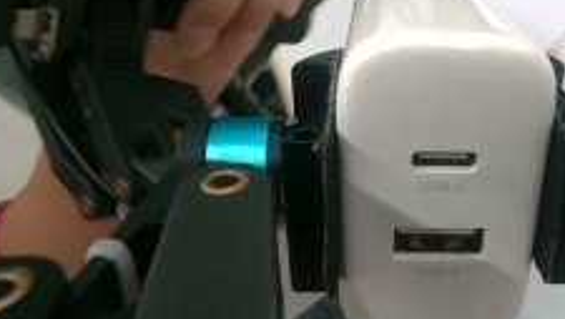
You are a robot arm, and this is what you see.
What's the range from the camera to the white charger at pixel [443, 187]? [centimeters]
~8.5 cm
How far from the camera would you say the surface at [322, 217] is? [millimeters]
~88 mm
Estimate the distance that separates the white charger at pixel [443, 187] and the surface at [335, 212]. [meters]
~0.018 m
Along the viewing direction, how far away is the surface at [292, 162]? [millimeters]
~85 mm
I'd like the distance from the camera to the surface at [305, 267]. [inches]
~3.6 in
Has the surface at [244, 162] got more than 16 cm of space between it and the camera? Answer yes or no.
no
